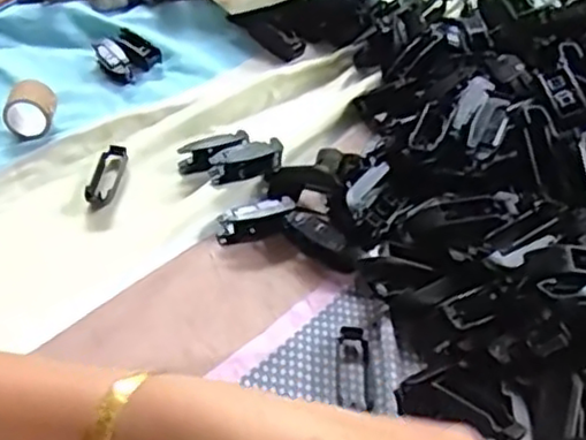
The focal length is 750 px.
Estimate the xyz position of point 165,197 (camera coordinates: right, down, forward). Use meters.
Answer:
(-0.083, -0.015, 0.482)

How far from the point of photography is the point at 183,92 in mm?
559

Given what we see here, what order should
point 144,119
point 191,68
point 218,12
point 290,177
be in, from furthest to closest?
point 218,12 → point 191,68 → point 144,119 → point 290,177

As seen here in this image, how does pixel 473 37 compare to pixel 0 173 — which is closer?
pixel 0 173

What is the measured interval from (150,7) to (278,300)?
1.085 ft

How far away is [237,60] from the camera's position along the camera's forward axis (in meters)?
0.604

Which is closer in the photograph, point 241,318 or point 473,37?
point 241,318

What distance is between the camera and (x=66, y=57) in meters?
0.603

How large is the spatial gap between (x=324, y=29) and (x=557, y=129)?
0.740 feet

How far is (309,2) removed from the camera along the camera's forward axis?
0.621m

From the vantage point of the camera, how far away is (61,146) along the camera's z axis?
49.9cm

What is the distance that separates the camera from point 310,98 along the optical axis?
1.861 feet

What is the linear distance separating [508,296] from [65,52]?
0.397 meters

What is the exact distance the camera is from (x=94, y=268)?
0.429 meters

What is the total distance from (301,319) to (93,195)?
0.157 metres

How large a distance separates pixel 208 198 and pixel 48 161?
0.117 meters

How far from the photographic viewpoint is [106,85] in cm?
56.4

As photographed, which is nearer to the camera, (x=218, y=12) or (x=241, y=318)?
(x=241, y=318)

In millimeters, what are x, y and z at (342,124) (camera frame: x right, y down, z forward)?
(32, -66, 539)

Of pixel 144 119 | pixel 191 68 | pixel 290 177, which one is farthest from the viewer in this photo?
pixel 191 68

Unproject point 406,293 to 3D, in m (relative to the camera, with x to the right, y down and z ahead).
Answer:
(0.057, 0.038, 0.408)

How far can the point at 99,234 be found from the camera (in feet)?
1.493

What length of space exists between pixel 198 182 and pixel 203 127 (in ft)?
0.187
